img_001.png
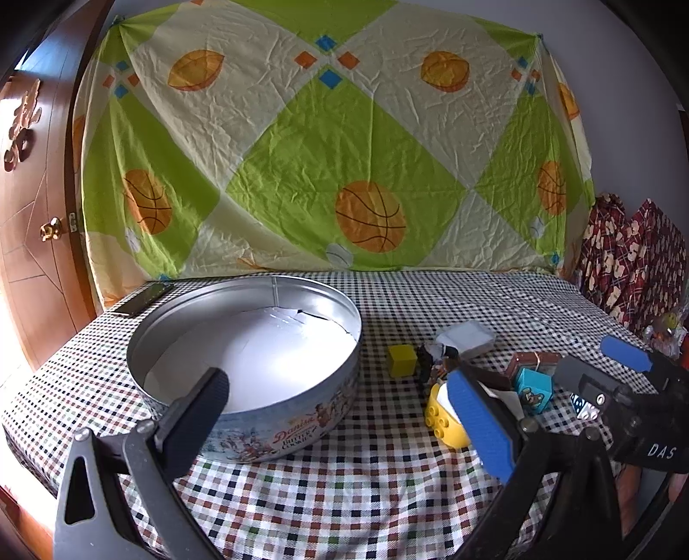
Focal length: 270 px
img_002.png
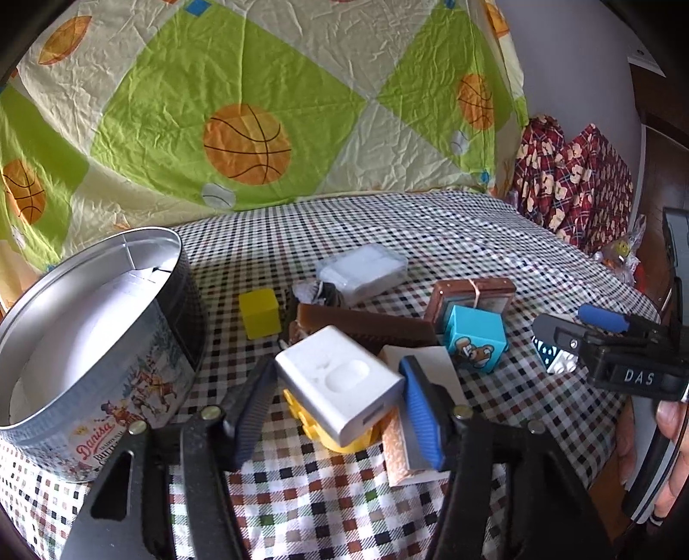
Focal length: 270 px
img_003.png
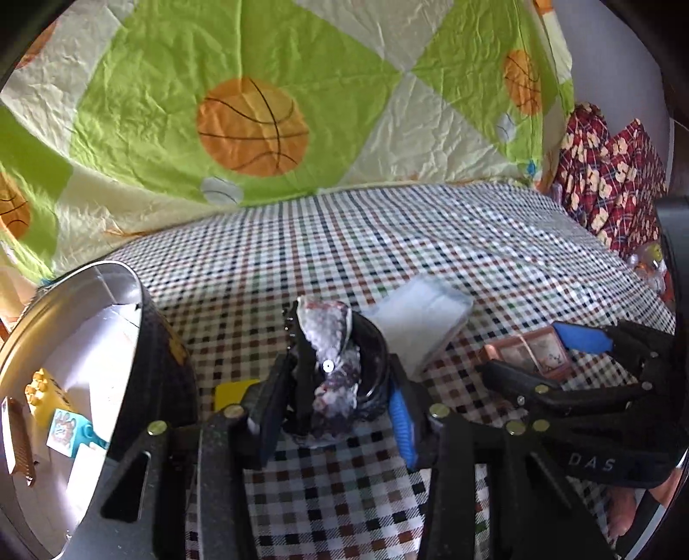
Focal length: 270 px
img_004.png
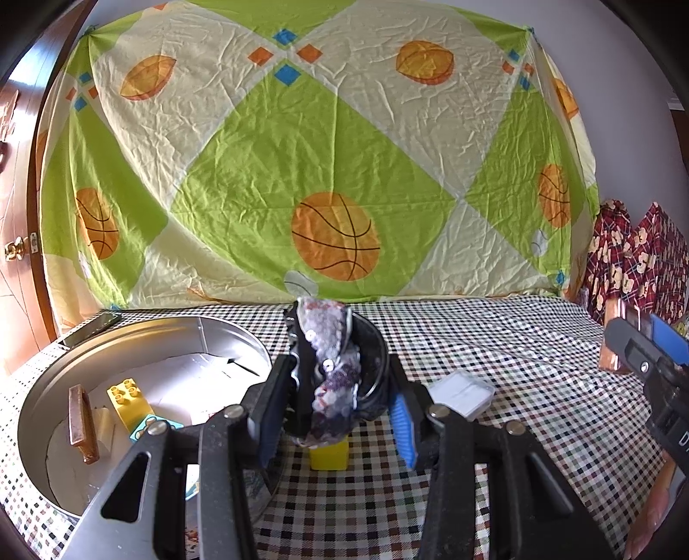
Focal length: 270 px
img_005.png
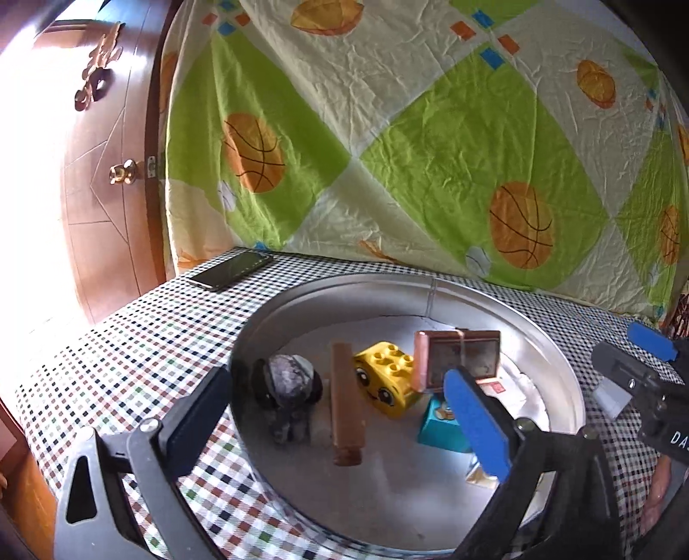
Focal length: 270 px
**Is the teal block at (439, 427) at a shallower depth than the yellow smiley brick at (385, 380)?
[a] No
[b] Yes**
b

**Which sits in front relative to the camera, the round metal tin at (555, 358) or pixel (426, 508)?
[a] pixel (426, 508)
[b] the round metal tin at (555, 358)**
a

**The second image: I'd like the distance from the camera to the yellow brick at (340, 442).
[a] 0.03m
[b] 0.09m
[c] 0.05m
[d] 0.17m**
b

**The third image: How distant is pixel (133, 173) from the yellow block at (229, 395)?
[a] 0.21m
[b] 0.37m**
b

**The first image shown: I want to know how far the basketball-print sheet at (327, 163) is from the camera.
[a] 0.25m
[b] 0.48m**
b

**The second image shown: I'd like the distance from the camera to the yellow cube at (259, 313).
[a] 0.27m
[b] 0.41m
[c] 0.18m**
c

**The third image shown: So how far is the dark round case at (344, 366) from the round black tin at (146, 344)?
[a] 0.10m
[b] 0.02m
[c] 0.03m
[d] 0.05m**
a

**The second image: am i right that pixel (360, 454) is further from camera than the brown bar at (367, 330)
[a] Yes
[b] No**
b

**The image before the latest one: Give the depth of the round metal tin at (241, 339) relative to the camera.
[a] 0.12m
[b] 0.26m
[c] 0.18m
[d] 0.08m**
b

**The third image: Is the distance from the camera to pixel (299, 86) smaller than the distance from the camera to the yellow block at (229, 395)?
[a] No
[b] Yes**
a

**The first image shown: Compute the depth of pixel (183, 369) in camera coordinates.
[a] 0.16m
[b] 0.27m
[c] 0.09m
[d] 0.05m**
b

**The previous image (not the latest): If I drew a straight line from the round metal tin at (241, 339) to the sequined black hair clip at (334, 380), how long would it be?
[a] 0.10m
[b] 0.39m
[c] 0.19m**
c

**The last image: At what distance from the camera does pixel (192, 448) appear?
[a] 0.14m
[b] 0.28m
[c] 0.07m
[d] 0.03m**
c

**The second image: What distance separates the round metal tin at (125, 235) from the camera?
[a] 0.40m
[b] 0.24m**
b

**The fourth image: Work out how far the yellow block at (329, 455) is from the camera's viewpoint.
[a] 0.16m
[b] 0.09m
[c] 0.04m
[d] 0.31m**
a

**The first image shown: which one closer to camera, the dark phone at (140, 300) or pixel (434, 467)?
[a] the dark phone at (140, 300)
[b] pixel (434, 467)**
b

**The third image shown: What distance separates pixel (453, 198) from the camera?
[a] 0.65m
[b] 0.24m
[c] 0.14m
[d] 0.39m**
d

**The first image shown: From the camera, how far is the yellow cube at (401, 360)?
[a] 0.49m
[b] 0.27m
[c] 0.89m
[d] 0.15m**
b

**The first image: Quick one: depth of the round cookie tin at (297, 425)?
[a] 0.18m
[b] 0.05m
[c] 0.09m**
a

